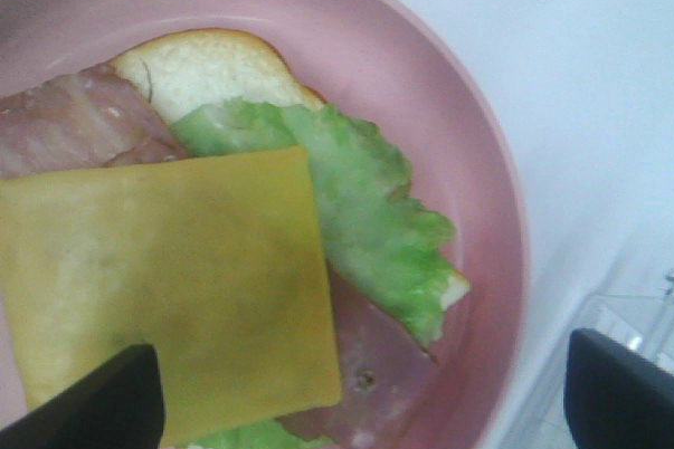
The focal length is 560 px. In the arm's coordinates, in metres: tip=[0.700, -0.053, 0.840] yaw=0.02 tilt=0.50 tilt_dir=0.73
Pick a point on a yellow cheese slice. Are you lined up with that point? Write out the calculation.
Yellow cheese slice: pixel (192, 257)
Going straight down, the gripper lands at: (295, 333)
Offset right in the picture ≈ -0.029 m
Offset up in the picture ≈ 0.023 m
Picture right, in the arm's axes = (cos(yaw), sin(yaw)) = (cos(0.02), sin(0.02)) = (1.000, 0.020)
Picture up, in the arm's axes = (-sin(yaw), cos(yaw)) = (-0.020, 1.000)
Move = offset right × picture right + offset up × picture up = -0.029 × (1.000, 0.020) + 0.023 × (-0.020, 1.000) = (-0.029, 0.022) m
New position = tip + move = (0.700, -0.053) + (-0.029, 0.022) = (0.671, -0.031) m
Distance to move = √((-0.029)² + 0.022²) = 0.036 m
Lined up (within 0.02 m)? 0.036 ≥ 0.02, so no
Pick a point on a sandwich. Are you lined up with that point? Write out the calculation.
Sandwich: pixel (264, 200)
Going straight down, the gripper lands at: (295, 333)
Offset right in the picture ≈ -0.009 m
Offset up in the picture ≈ 0.038 m
Picture right, in the arm's axes = (cos(yaw), sin(yaw)) = (cos(0.02), sin(0.02)) = (1.000, 0.020)
Picture up, in the arm's axes = (-sin(yaw), cos(yaw)) = (-0.020, 1.000)
Move = offset right × picture right + offset up × picture up = -0.009 × (1.000, 0.020) + 0.038 × (-0.020, 1.000) = (-0.010, 0.038) m
New position = tip + move = (0.700, -0.053) + (-0.010, 0.038) = (0.690, -0.015) m
Distance to move = √((-0.010)² + 0.038²) = 0.039 m
Lined up (within 0.02 m)? 0.039 ≥ 0.02, so no
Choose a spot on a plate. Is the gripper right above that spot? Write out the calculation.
Plate: pixel (347, 38)
Going straight down, the gripper lands at: (295, 333)
Offset right in the picture ≈ 0.025 m
Offset up in the picture ≈ 0.094 m
Picture right, in the arm's axes = (cos(yaw), sin(yaw)) = (cos(0.02), sin(0.02)) = (1.000, 0.020)
Picture up, in the arm's axes = (-sin(yaw), cos(yaw)) = (-0.020, 1.000)
Move = offset right × picture right + offset up × picture up = 0.025 × (1.000, 0.020) + 0.094 × (-0.020, 1.000) = (0.023, 0.095) m
New position = tip + move = (0.700, -0.053) + (0.023, 0.095) = (0.723, 0.042) m
Distance to move = √(0.023² + 0.095²) = 0.098 m
Lined up (within 0.02 m)? 0.098 ≥ 0.02, so no
